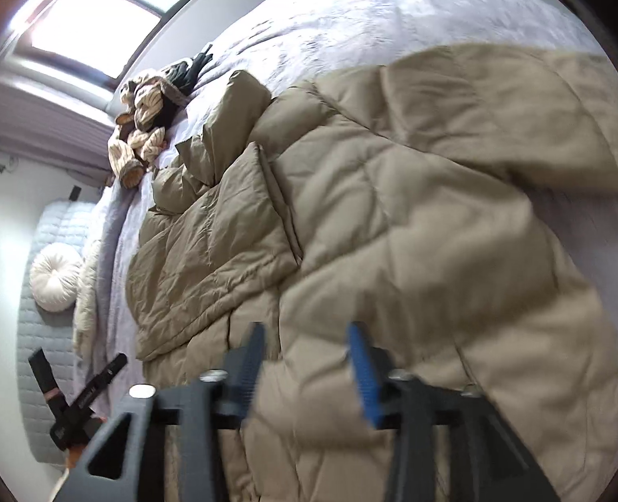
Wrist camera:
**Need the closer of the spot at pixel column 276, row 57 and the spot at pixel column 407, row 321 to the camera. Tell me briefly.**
Should be the spot at pixel column 407, row 321.

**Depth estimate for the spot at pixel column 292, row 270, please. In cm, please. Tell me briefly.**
About 17.8 cm from the camera.

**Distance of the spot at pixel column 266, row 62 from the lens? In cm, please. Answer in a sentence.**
It's 37.6 cm away.

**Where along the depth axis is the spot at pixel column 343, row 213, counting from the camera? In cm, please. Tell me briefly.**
15.6 cm or so.

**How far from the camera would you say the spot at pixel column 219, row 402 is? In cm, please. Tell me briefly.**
Maybe 6.2 cm.

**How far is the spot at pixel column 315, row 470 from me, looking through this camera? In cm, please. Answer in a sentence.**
The depth is 11.0 cm.

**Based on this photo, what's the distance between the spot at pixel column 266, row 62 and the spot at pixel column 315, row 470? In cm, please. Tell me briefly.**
approx 58.5 cm

